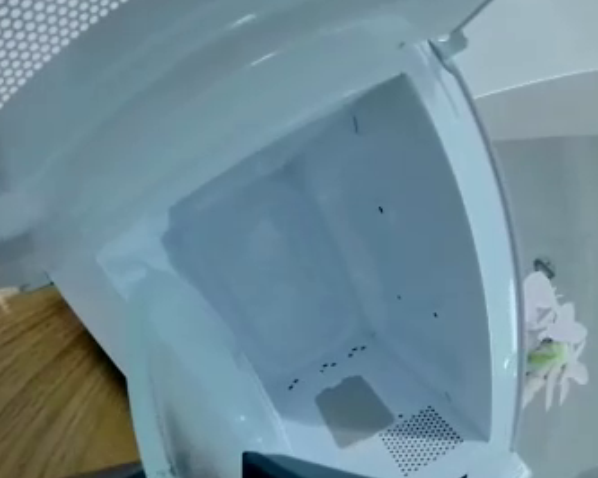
* **the spot at pixel (70, 259) camera range:** 9 centimeters.
* **extra depth of the spot at pixel (261, 275) over the spot at pixel (439, 308):** 12 centimeters.
* **estimated depth of the spot at pixel (293, 414):** 30 centimeters.
* **measured depth of the spot at pixel (406, 297):** 29 centimeters.
* **the spot at pixel (9, 360)/the spot at pixel (96, 304) closer to camera:** The spot at pixel (9, 360).
* **spatial distance the spot at pixel (261, 275) to the spot at pixel (293, 414):** 19 centimeters.
* **estimated 3D distance, the spot at pixel (96, 304) to the spot at pixel (439, 308):** 26 centimeters.
